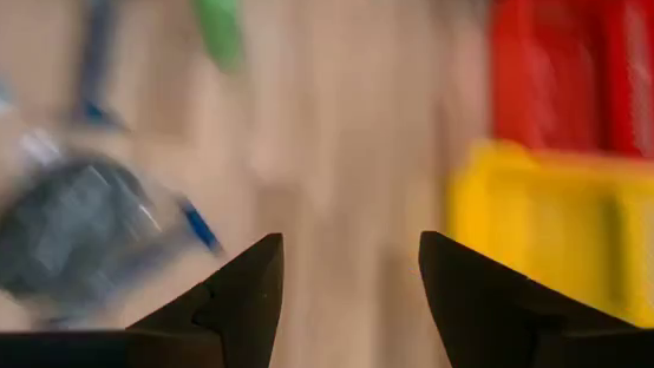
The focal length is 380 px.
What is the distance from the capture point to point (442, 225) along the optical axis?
11.10 inches

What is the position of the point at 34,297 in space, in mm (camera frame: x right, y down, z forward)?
(-175, 68, 224)

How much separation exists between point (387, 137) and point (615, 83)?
0.189m

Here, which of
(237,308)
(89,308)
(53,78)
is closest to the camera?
(237,308)

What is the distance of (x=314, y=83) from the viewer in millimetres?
284

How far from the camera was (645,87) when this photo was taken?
0.280 metres

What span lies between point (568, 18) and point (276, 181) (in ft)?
0.909

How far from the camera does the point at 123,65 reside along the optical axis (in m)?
0.262

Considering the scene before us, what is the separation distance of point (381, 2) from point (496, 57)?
0.100m

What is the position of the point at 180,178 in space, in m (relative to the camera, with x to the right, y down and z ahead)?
(-0.100, -0.004, 0.257)

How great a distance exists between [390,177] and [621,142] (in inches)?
7.12

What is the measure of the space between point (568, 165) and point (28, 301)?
0.343 m

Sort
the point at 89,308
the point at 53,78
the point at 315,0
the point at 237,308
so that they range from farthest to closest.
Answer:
1. the point at 315,0
2. the point at 53,78
3. the point at 89,308
4. the point at 237,308

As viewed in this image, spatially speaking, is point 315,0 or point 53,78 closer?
point 53,78

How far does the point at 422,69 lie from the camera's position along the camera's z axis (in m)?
0.299

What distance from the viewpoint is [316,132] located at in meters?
0.278

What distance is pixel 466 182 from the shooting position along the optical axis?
0.256 metres

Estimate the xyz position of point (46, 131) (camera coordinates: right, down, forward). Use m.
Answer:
(-0.185, -0.035, 0.247)

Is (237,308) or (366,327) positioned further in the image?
(366,327)

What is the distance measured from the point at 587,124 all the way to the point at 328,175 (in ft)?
0.712

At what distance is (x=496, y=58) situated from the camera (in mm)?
299

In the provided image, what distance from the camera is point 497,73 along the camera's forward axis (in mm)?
298

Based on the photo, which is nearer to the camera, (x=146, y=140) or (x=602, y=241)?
(x=146, y=140)
